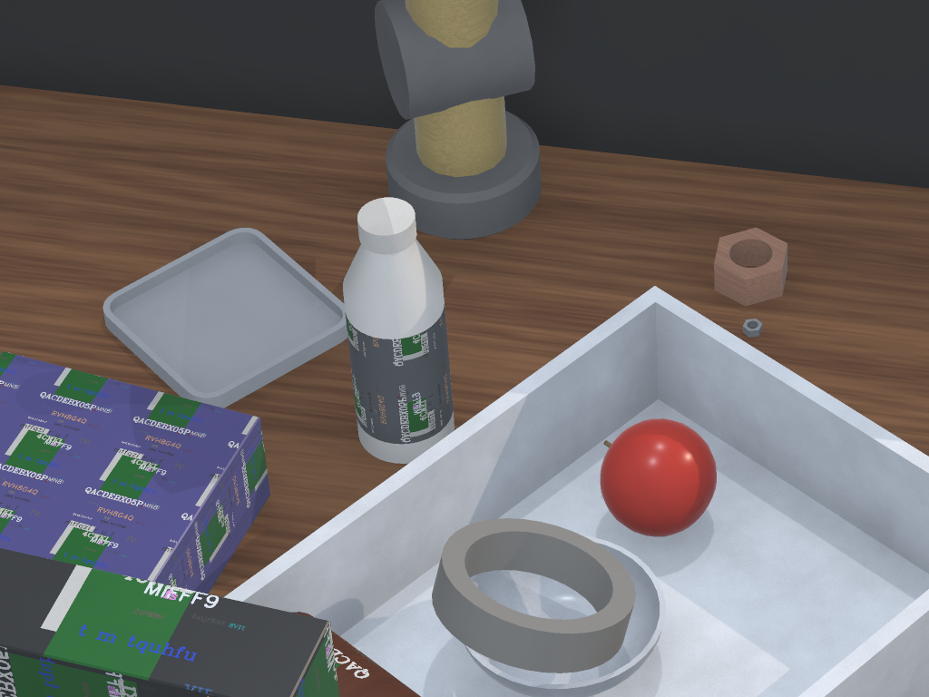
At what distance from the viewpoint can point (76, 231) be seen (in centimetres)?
212.7

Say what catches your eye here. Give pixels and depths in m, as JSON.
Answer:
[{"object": "bottle", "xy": [396, 337], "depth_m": 1.908}, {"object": "tray", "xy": [226, 318], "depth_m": 2.061}]

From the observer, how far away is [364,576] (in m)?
1.87

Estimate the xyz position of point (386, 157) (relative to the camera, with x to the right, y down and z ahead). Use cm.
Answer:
(-4.5, -11.1, 211.2)

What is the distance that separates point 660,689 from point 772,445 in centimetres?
16.5

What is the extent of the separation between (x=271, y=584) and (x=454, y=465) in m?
0.13

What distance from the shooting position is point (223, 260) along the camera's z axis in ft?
6.88

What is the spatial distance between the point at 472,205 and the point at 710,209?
0.463ft

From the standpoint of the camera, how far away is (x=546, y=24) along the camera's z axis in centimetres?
209.6

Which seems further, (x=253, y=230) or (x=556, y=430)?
(x=253, y=230)

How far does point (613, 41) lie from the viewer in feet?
6.87

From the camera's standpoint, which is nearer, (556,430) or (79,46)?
(556,430)

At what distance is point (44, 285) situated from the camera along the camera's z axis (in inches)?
82.46

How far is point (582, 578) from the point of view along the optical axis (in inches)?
72.90

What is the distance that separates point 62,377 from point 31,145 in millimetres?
277

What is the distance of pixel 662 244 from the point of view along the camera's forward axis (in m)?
2.09

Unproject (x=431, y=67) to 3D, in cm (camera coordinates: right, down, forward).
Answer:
(-1.8, -15.6, 202.2)

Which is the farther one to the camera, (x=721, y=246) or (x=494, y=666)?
(x=721, y=246)
